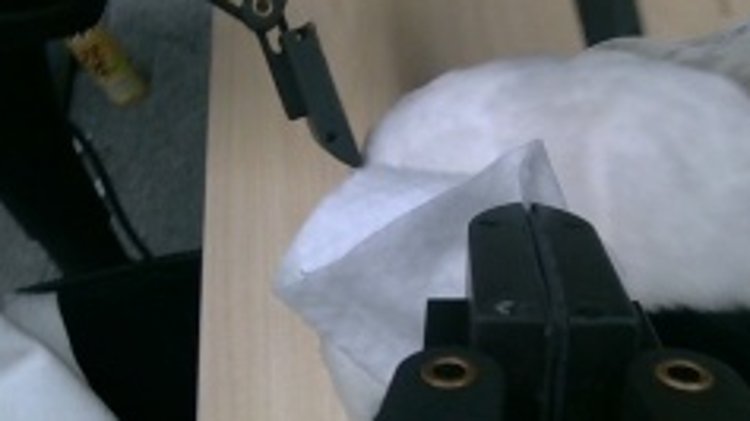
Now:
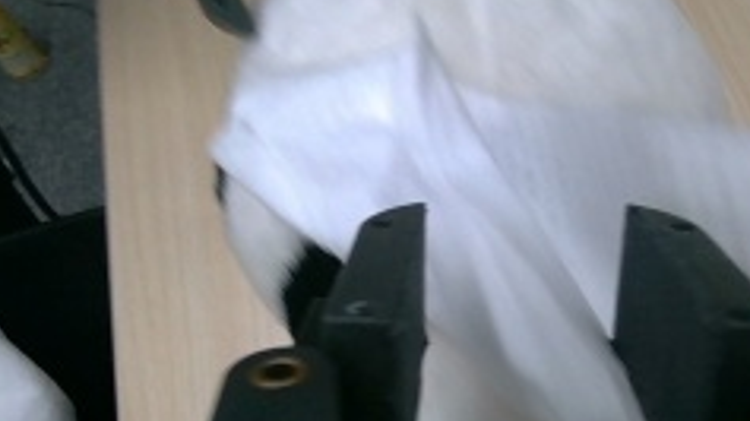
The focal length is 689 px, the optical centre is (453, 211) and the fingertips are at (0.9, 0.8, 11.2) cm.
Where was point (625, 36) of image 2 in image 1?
[745, 202]
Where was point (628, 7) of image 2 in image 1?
out of view
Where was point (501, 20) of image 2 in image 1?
[622, 186]
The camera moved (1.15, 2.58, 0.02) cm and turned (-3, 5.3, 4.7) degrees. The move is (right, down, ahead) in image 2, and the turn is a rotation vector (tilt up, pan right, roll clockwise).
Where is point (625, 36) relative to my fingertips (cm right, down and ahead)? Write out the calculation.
In image 1: (745, 202)
Lens distortion: small
Corrected for the turn = (745, 202) rotated by (3, -5.3, -4.7) degrees = (670, 146)
Disparity in y = 146 - 36 = 110 px
Pixels from centre = 146 - 211 = -65 px
Depth = (focal length * move down - pixels from centre * move ahead) / disparity = (689 * 2.58 - (-65) * 0.02) / 110 = (1777.62 - (-1.3)) / 110 = 1778.92 / 110 = 16.2 cm
Right of the camera = (x - centre x) * depth / focal length = (625 - 453) * 16.2 / 689 = 4.0 cm
Down from the camera = (y - centre y) * depth / focal length = (36 - 211) * 16.2 / 689 = -4.1 cm
Offset = (right, down, depth) - fingertips = (4.0, -4.1, 16.2) - (0.9, 0.8, 11.2) = (3.1, -4.9, 5.0) cm
Would closing now pinch that exact spot? no
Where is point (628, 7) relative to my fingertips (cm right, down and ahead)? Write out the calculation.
In image 1: out of view, so can't triangulate
Estimated depth ~ 16.6 cm
Right of the camera = (x - centre x) * depth / focal length = (628 - 453) * 16.6 / 689 = 4.2 cm
Down from the camera = (y - centre y) * depth / focal length = (7 - 211) * 16.6 / 689 = -4.9 cm
Offset = (right, down, depth) - fingertips = (4.2, -4.9, 16.6) - (0.9, 0.8, 11.2) = (3.3, -5.7, 5.4) cm
Would closing now pinch that exact spot? no
